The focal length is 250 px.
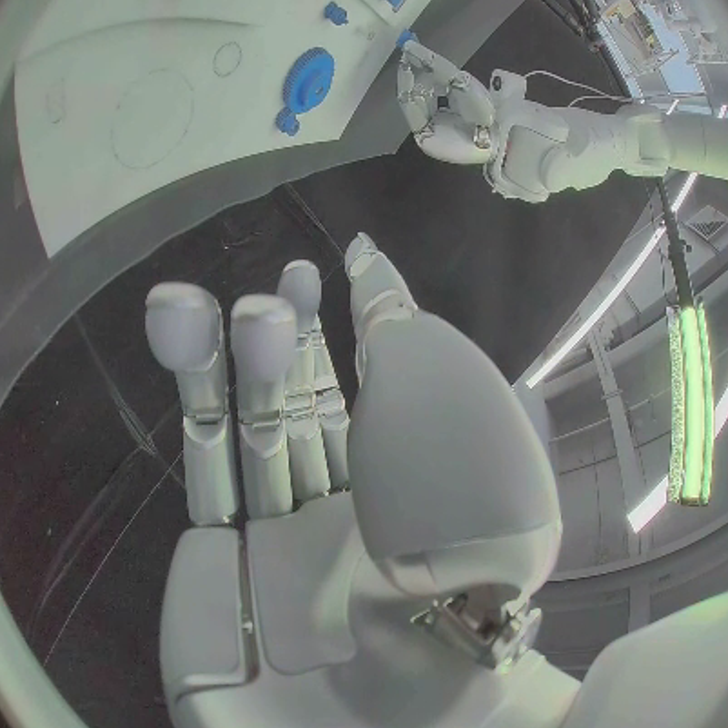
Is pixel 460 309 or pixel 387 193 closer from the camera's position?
pixel 387 193

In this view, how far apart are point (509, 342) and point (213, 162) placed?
1266mm

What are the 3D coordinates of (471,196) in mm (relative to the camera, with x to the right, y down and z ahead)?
(424, -528, 821)

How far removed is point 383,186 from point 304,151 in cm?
65.7

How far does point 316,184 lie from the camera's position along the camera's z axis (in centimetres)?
85.6

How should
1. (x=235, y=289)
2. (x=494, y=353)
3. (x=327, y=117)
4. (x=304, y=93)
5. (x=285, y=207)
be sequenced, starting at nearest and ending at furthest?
(x=304, y=93)
(x=327, y=117)
(x=235, y=289)
(x=285, y=207)
(x=494, y=353)

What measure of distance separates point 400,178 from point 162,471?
1.094 m

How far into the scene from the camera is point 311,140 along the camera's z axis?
28.4 cm

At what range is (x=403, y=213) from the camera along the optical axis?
899mm

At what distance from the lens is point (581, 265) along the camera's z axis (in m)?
0.838

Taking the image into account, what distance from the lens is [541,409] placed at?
222.4cm

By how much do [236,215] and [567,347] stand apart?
2.613m

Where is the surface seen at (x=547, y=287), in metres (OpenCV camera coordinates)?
(0.858, -0.275, 0.926)

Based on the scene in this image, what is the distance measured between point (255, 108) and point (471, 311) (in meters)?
1.078

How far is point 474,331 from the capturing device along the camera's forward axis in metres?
1.097

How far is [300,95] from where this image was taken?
174mm

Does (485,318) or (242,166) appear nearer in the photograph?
(242,166)

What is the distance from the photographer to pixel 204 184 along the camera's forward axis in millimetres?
186

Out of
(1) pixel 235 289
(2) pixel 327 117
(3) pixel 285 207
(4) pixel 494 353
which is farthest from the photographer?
(4) pixel 494 353

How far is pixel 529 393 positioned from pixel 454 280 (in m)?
1.749

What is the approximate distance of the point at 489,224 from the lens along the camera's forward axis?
858 mm

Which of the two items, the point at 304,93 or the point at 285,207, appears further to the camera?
the point at 285,207

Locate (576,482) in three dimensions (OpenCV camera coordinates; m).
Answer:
(2.314, 1.089, 1.969)
